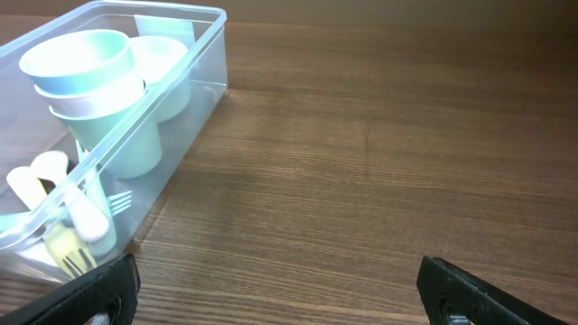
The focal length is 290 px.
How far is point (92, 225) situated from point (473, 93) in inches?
17.94

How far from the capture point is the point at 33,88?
11.64 inches

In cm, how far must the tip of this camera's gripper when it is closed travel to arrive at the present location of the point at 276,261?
14.6

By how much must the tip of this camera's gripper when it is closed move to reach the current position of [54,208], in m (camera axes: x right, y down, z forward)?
(-0.125, -0.010, 0.061)

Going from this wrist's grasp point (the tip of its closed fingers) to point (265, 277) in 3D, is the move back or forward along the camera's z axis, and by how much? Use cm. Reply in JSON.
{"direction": "forward", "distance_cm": 13.0}

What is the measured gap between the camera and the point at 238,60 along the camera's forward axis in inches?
17.96

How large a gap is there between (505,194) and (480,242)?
69mm

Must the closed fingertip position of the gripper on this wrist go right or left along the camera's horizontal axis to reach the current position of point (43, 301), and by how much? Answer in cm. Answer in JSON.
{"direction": "left", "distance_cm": 5.1}

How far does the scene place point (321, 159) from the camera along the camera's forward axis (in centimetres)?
31.0

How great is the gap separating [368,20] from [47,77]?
0.505 meters

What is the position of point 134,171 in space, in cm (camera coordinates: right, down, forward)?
(-11.9, 0.8, 22.7)

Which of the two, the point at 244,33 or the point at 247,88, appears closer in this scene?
the point at 247,88

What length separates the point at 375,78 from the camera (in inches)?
16.60

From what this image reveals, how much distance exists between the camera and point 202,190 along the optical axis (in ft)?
0.923

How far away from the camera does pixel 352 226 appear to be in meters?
0.256

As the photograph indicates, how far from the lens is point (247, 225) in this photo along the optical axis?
0.257 meters

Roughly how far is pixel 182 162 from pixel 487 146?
0.335 metres

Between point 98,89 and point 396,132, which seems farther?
point 396,132

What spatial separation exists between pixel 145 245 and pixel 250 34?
1.341 ft

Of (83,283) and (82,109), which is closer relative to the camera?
(83,283)

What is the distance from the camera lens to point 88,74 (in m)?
0.204

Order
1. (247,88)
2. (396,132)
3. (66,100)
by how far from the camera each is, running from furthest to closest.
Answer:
(247,88) > (396,132) > (66,100)

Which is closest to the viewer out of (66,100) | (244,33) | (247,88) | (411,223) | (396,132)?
(66,100)

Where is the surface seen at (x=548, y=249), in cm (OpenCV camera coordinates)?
(21.8, 7.3, 24.1)

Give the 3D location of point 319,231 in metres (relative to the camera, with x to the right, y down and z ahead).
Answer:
(0.028, 0.060, 0.253)

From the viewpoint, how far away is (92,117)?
8.69 inches

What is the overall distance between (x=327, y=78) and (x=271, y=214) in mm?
238
